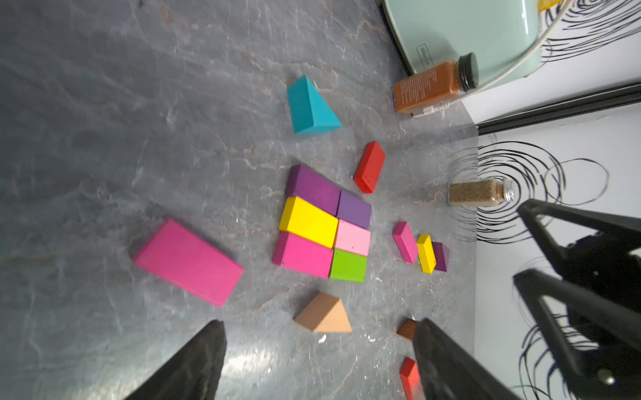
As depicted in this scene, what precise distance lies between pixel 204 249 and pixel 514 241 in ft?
2.783

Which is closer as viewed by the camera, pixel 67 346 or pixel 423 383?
pixel 423 383

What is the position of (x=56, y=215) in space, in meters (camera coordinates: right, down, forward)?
(-0.134, 0.006, 0.115)

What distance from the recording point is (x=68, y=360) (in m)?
0.116

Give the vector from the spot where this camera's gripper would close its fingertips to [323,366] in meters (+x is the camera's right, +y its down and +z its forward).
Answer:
(0.006, 0.112, 0.142)

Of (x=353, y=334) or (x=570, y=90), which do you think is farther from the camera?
(x=570, y=90)

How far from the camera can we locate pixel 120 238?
0.431 ft

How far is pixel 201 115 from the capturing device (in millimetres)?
163

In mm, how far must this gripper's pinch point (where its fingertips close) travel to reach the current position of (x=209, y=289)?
91

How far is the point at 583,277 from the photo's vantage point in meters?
0.192

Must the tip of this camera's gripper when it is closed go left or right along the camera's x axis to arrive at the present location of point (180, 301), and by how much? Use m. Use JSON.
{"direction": "left", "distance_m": 0.093}

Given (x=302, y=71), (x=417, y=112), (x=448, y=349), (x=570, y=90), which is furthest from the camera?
(x=570, y=90)

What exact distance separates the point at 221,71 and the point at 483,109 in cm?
82.1

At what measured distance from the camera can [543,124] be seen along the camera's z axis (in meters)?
0.678

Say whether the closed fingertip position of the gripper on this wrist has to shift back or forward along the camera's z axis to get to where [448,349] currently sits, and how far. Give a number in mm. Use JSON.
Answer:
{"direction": "back", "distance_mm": 23}

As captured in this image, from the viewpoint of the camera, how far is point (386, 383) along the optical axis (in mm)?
318

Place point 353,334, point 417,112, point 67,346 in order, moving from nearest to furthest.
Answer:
point 67,346, point 353,334, point 417,112

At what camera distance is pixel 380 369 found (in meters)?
0.310

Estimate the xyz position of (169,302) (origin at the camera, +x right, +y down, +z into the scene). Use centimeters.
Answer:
(-9.7, 6.1, 14.7)

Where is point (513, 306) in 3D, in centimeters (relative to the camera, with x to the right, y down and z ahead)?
(55.6, 27.8, 63.5)

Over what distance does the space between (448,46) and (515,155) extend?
590mm

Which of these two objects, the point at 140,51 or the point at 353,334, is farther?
the point at 353,334

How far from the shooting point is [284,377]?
204 mm

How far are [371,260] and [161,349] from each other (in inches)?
9.36

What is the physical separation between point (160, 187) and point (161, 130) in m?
0.035

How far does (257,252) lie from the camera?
19.0cm

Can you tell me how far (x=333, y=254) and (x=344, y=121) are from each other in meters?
0.150
